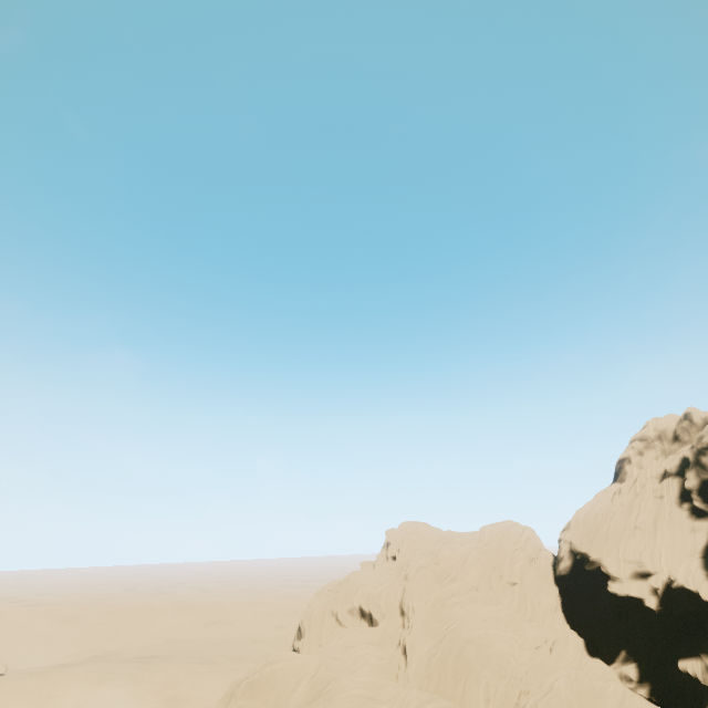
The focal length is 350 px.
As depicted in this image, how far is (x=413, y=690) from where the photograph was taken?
112 feet

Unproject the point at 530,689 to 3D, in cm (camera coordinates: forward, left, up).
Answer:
(3659, -1824, -3471)

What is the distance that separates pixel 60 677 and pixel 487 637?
2552 inches

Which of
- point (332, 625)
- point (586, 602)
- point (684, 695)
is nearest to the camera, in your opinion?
point (684, 695)

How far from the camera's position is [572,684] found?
32844 millimetres

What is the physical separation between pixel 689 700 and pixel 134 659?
283ft

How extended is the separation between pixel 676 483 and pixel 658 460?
262 inches

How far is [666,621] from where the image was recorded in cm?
3475

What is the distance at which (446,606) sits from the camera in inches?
1743

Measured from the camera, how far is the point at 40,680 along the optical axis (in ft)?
174

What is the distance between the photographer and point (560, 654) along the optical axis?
137ft

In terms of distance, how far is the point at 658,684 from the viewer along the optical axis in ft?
112

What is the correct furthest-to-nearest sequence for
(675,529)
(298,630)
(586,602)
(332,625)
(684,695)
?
(298,630) → (332,625) → (586,602) → (675,529) → (684,695)

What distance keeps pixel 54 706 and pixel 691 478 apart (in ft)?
281

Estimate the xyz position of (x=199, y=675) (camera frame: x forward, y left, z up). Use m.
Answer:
(65.50, 28.55, -59.46)

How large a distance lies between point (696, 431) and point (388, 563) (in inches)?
1911

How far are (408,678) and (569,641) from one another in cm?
2045

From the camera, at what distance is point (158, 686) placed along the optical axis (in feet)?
189

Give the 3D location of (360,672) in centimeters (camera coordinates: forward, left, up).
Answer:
(3912, -67, -3515)

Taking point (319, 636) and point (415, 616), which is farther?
point (319, 636)

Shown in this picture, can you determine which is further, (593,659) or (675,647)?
(593,659)

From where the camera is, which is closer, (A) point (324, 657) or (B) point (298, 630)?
(A) point (324, 657)

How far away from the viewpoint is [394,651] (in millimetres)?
43656
